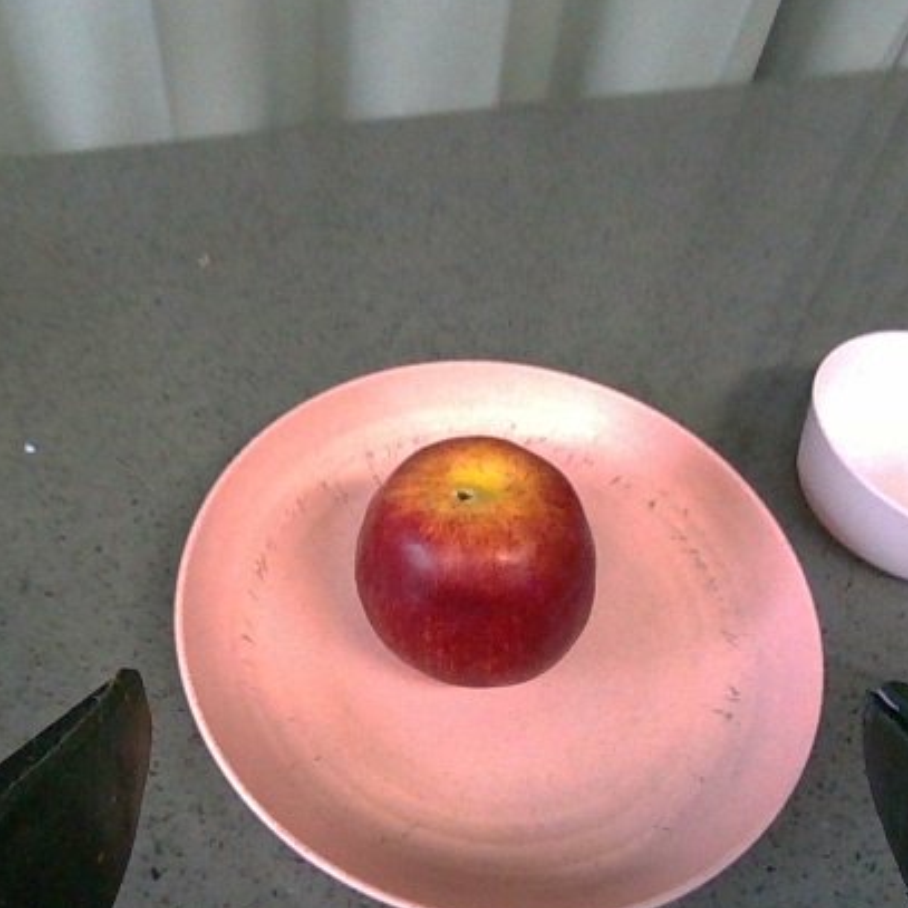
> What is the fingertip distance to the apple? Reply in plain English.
Distance is 164 millimetres.
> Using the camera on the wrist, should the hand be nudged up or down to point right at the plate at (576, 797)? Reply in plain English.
Head down to aim at the plate.
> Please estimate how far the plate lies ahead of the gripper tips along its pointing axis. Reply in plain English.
Something like 128 millimetres.
